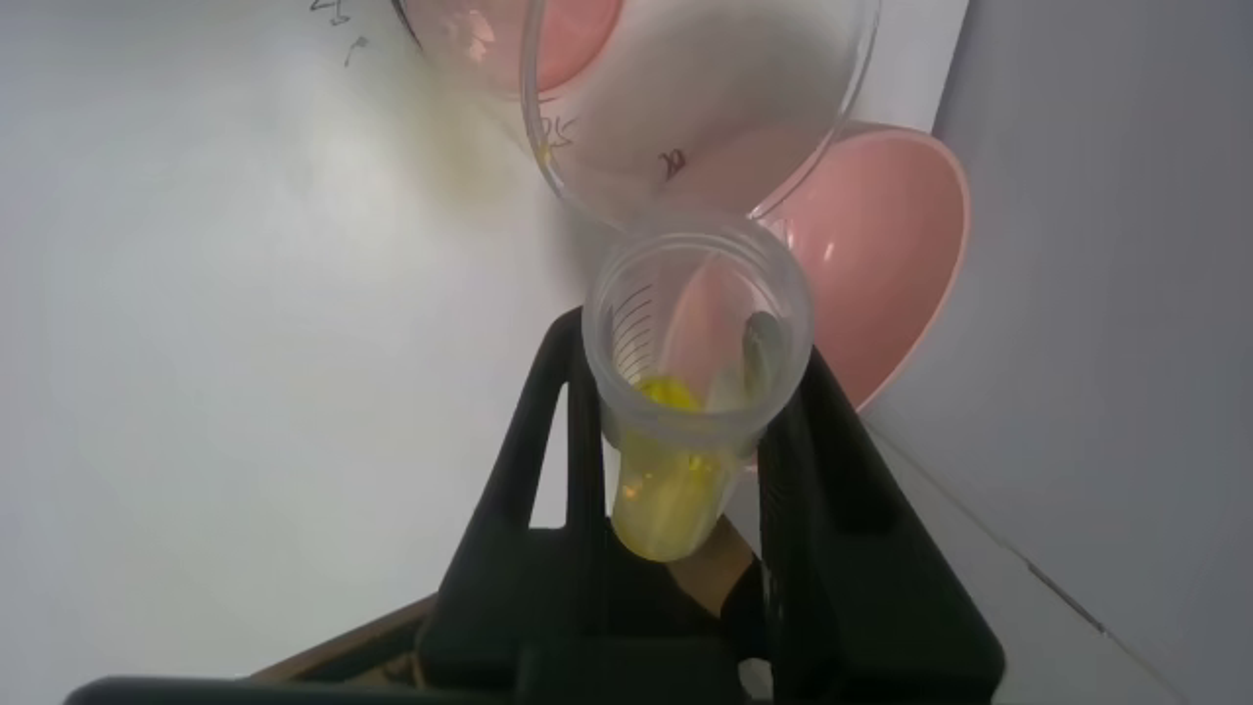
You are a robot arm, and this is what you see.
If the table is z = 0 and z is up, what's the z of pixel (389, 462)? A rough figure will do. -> Its height is 0.00 m.
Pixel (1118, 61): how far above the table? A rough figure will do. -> It's 0.07 m up.
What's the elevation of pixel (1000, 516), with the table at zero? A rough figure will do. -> Its height is 0.12 m.
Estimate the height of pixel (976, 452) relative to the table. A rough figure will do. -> Its height is 0.09 m.
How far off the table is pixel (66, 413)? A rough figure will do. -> It's 0.00 m up.
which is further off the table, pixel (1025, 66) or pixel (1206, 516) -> Pixel (1206, 516) is higher.
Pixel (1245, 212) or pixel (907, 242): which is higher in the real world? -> It's pixel (1245, 212).
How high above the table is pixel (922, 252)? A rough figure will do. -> Its height is 0.06 m.
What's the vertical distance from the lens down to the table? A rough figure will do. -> The camera is at 0.21 m.
